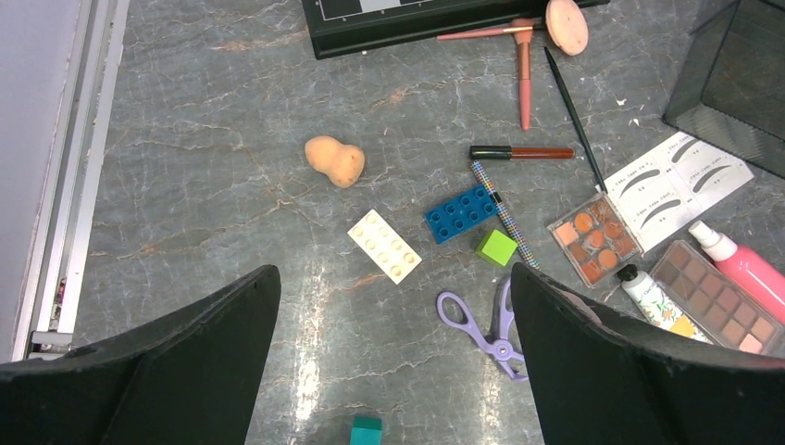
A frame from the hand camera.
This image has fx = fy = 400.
Input: With respect to the gripper, is the orange palette @ 595,240 located on the left or on the right?
A) right
B) left
Output: A
Input: I need to line up with the green cube @ 497,246. How far sideways?
A) right by 9.0 centimeters
B) left by 9.0 centimeters
Output: A
Input: From the tips of the fingers, how far forward along the approach axis is the green cube @ 497,246?
A) 12.8 centimeters
B) 55.6 centimeters
C) 26.7 centimeters
Output: A
Input: If the gripper were to line up with the blue block @ 456,217, would it shift left or right?
A) left
B) right
Output: B
Input: By how much should the gripper move forward to bring its tips level with the blue block @ 456,217?
A) 15.9 centimeters
B) 7.6 centimeters
Output: A
Input: Let me know the depth of the orange palette @ 595,240.
A) 65.9 centimeters
B) 38.1 centimeters
C) 12.7 centimeters
D) 22.0 centimeters
Output: B
